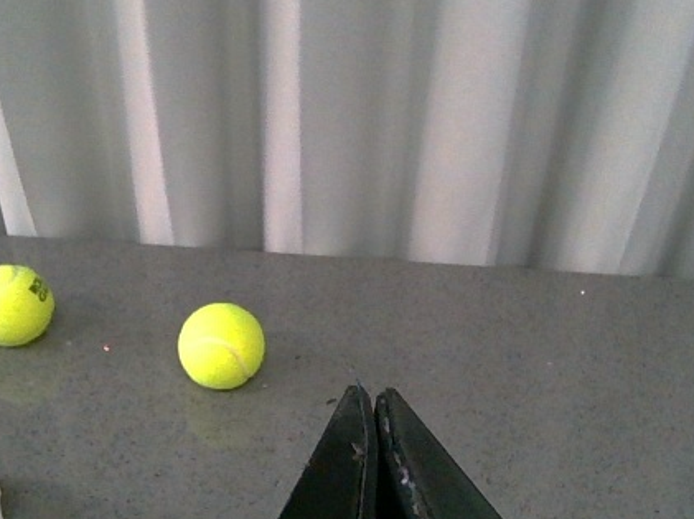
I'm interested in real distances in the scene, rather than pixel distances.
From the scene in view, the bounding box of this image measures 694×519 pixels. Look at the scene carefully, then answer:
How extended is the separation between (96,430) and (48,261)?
26.9cm

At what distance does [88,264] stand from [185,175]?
5.45 inches

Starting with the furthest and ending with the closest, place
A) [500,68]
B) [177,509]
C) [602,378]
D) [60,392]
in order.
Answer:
[500,68] → [602,378] → [60,392] → [177,509]

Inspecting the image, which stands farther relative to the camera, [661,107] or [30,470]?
[661,107]

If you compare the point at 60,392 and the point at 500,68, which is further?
the point at 500,68

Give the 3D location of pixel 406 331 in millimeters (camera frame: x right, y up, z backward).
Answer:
(53, -66, -604)

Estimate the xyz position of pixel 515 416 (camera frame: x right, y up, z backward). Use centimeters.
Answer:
(12.9, -12.1, -51.6)

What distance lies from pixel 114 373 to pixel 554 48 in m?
0.50

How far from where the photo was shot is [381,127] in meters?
0.67

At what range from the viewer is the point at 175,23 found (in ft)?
1.95

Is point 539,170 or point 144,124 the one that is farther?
point 539,170

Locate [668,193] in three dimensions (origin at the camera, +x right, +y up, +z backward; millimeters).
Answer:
(333, 69, -702)

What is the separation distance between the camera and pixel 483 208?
27.15 inches

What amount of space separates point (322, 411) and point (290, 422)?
27 mm

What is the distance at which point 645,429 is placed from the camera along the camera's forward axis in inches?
20.27

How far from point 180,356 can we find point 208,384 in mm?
31

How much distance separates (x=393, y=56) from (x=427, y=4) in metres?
0.06

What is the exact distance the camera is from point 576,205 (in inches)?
28.05

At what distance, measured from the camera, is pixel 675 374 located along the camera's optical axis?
0.58m

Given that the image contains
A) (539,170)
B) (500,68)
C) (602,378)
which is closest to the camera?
(602,378)

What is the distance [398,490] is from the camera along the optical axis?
0.261 ft

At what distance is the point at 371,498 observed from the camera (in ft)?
0.26

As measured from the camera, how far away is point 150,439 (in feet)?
1.54
